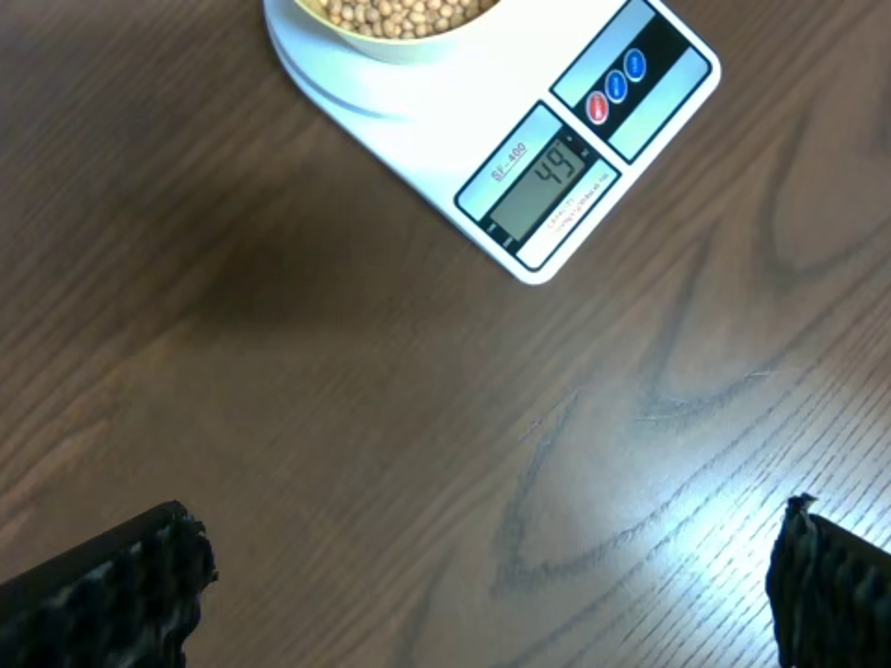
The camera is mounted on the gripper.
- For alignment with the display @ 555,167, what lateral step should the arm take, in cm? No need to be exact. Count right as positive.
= 3
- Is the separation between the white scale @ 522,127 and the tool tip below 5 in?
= no
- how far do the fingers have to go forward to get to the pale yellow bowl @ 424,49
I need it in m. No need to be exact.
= 0.21
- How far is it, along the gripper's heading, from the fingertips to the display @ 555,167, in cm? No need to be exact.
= 23
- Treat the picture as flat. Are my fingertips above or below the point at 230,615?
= above
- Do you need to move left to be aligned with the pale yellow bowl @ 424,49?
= yes
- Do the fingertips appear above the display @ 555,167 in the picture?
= no
